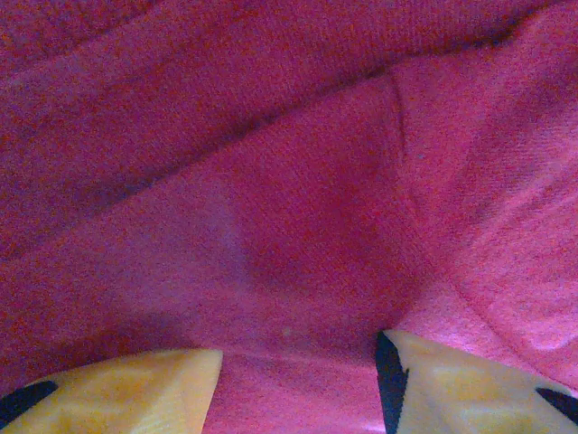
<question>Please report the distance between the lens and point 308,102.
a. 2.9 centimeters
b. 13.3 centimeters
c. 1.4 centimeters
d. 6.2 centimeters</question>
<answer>d</answer>
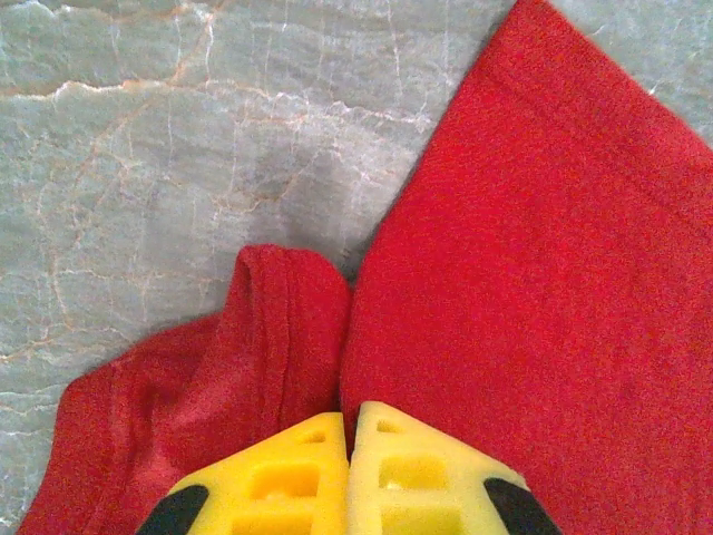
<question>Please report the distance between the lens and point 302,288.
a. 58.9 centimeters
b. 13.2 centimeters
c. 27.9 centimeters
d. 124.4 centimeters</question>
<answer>b</answer>
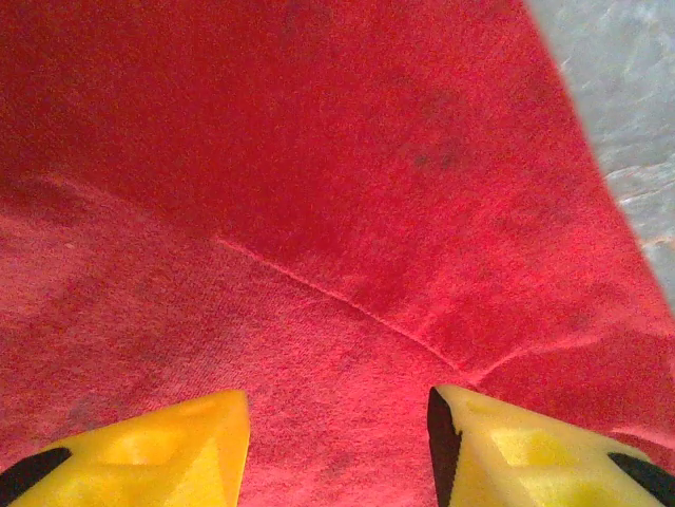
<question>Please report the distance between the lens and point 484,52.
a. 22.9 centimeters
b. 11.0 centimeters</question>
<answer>b</answer>
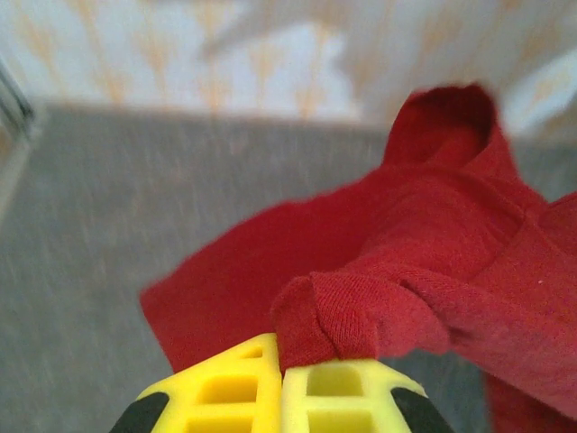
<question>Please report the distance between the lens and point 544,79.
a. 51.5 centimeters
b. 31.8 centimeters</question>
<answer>a</answer>
